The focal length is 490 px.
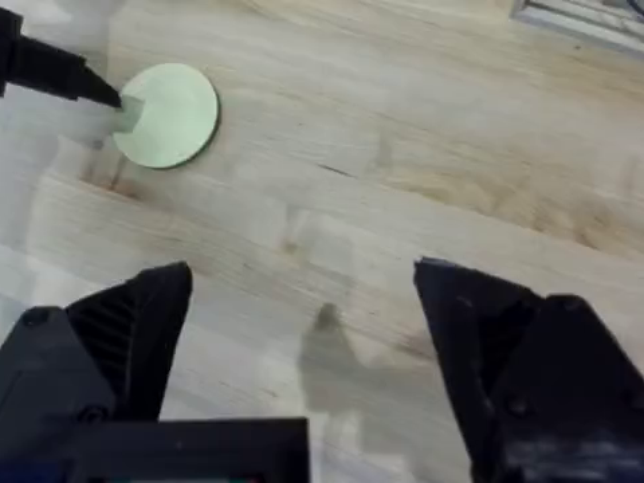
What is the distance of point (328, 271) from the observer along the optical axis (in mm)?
445

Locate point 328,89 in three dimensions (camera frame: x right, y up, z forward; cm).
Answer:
(0.6, 15.0, 48.1)

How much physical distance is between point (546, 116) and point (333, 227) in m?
0.215

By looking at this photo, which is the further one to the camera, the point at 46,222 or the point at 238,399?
the point at 46,222

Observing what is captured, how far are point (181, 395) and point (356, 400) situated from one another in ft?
0.515

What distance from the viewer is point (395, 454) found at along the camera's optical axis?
407mm

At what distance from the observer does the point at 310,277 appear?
0.446 m

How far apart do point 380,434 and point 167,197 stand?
0.968 feet

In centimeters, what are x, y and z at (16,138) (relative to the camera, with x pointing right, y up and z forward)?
(-33.4, 11.3, 52.0)

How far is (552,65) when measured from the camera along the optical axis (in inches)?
17.94

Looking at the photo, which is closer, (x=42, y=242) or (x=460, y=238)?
(x=460, y=238)

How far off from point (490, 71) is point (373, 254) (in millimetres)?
203

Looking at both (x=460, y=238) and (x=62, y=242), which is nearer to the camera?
(x=460, y=238)

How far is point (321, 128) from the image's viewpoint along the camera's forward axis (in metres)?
0.474

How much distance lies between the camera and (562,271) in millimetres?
419

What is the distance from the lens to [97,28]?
53.5cm

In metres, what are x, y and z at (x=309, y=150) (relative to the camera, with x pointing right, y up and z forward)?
(-0.013, 0.087, 0.471)

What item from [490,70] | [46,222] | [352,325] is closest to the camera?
[352,325]

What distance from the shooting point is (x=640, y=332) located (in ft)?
1.318

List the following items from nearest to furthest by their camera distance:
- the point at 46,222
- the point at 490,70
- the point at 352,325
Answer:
the point at 352,325 → the point at 490,70 → the point at 46,222

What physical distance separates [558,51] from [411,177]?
0.585 feet

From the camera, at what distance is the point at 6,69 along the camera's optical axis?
0.372 m

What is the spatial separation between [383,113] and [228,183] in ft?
0.534
